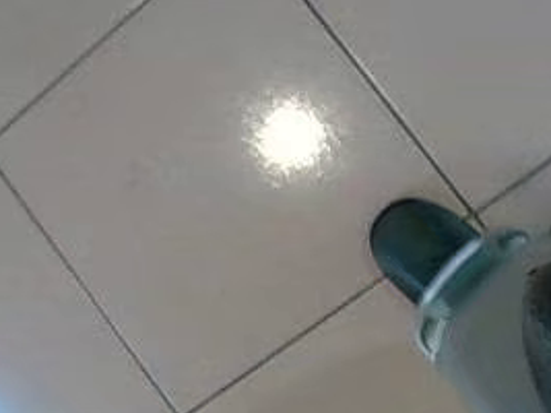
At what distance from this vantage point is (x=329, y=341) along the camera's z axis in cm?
66.2

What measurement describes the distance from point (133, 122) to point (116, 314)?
0.160 m

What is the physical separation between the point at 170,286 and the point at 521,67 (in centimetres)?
31.5

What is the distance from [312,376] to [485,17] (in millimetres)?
301

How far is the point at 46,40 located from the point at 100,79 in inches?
2.24

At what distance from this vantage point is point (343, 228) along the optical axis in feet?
2.137

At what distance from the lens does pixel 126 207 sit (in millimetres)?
677

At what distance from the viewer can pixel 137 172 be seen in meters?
0.673

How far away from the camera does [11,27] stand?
679mm

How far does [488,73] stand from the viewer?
626 millimetres

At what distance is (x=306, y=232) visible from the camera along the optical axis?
2.153ft

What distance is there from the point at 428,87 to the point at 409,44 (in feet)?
0.114

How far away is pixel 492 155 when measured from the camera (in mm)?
630

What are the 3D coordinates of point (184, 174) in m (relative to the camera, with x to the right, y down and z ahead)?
(-0.074, -0.026, 0.667)

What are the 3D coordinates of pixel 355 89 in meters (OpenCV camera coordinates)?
(0.059, -0.088, 0.640)

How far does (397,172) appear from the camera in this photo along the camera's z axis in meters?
0.641

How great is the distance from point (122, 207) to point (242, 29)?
0.171 meters

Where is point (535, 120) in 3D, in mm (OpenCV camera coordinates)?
(185, -62, 624)
